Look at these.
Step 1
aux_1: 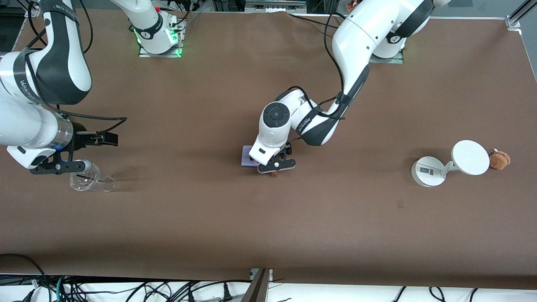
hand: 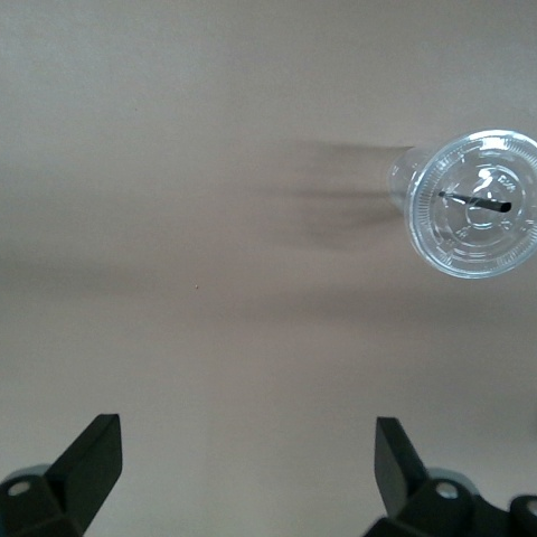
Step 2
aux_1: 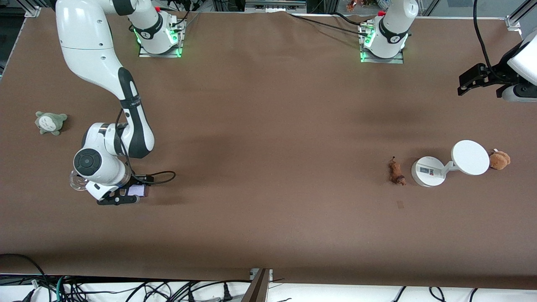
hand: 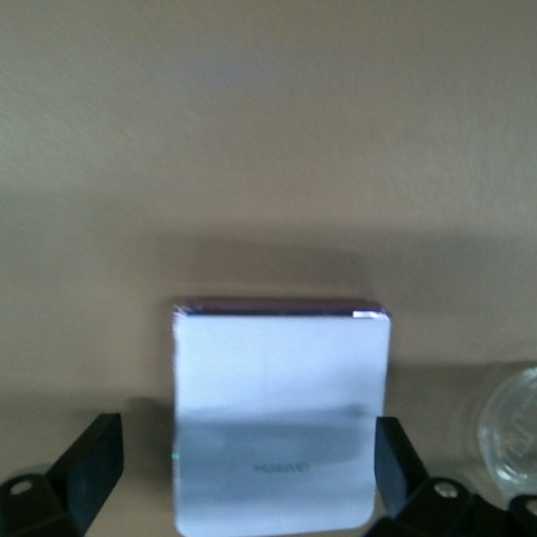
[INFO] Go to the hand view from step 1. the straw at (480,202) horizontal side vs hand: right
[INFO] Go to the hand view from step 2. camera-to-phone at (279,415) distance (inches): 6.1
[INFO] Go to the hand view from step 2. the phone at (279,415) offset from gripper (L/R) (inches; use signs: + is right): +0.4
